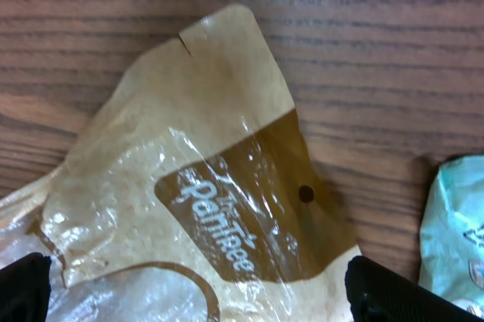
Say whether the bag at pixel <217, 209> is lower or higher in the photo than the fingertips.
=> Higher.
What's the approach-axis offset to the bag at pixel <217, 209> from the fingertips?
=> 30 mm.
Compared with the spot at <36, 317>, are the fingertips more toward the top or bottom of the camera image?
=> Top.
